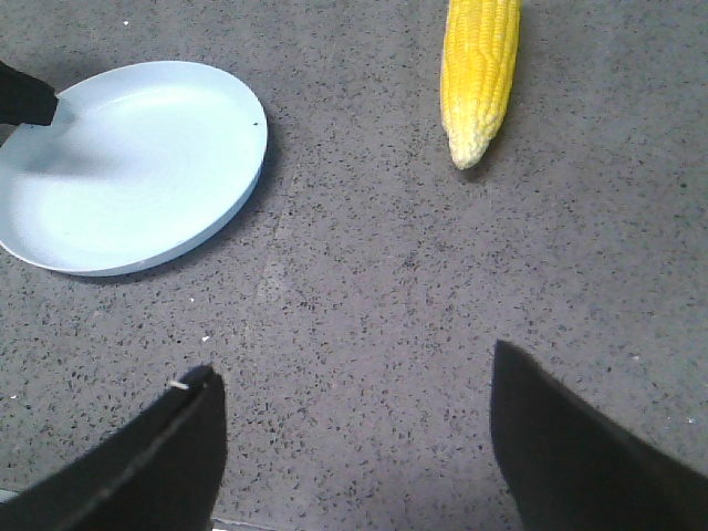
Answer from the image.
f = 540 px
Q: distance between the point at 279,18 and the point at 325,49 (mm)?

63 millimetres

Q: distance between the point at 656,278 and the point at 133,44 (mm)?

430 millimetres

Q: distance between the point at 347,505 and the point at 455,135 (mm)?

214 millimetres

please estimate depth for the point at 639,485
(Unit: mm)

69 millimetres

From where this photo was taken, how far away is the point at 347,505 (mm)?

245 millimetres

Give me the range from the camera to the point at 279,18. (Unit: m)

0.466 metres

